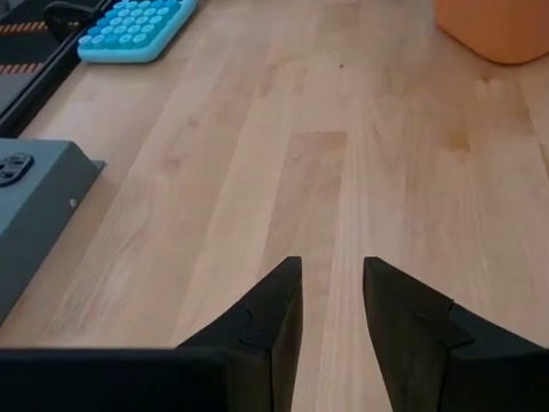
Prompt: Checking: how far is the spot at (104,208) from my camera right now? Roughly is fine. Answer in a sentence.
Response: The spot at (104,208) has a depth from the camera of 31 centimetres.

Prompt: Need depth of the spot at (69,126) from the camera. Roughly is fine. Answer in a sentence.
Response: From the lens, the spot at (69,126) is about 40 centimetres away.

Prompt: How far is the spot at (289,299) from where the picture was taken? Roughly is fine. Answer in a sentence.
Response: Relative to the camera, the spot at (289,299) sits at a depth of 8 centimetres.

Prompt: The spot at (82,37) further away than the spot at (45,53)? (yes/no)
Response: no

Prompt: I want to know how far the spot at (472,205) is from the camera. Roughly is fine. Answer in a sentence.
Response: The z-distance from the camera to the spot at (472,205) is 23 centimetres.

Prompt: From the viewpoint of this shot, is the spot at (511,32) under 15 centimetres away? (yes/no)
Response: no

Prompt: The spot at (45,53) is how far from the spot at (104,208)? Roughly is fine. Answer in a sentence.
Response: The distance from the spot at (104,208) to the spot at (45,53) is 288 centimetres.

